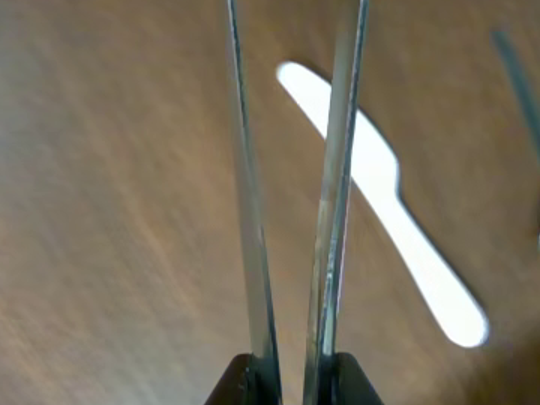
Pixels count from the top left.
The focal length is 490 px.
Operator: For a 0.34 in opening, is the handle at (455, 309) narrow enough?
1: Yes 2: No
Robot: 2
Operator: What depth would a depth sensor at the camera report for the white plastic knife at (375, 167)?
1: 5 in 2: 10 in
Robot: 2
